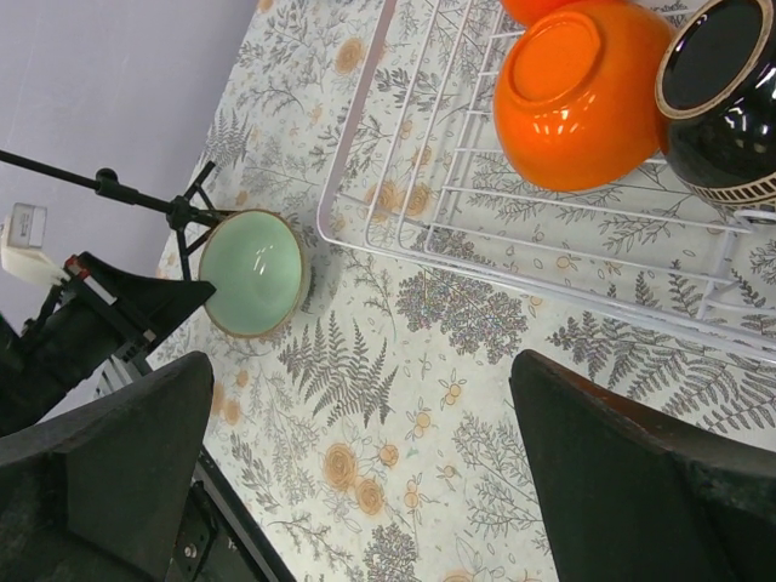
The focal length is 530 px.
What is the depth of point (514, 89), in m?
0.31
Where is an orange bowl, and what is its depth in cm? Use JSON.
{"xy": [578, 120], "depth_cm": 28.6}
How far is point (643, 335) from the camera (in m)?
0.31
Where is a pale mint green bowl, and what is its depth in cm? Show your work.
Pixel: (254, 260)
Edges: (241, 213), (265, 334)
Apparent span = √((265 − 241)² + (334 − 213)²) = 123 px
Real span ≈ 11.8 cm
Distance from the camera = focal length × real span / apparent span = 530 × 11.8 / 123 = 50.8 cm
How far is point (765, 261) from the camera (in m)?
0.28
